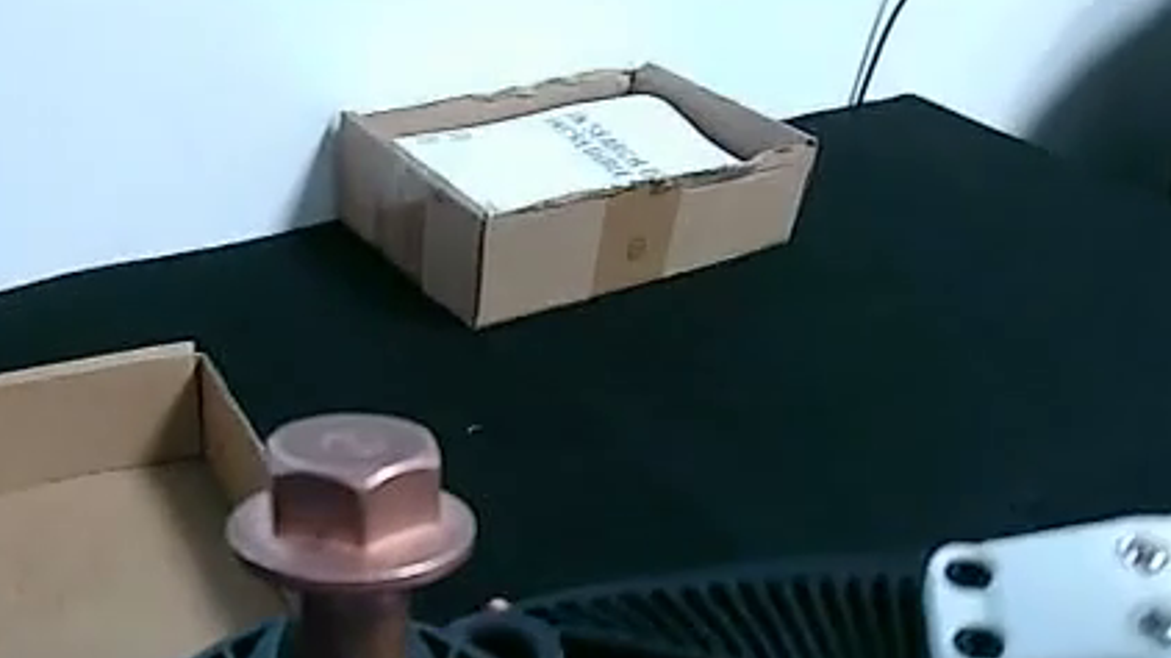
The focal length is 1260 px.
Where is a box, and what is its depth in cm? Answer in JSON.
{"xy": [492, 267], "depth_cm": 54.6}
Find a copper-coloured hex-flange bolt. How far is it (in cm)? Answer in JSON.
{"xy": [351, 526], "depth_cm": 10.8}
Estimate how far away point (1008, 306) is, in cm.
62.8
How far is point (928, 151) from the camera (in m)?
0.81
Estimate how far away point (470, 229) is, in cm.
53.9
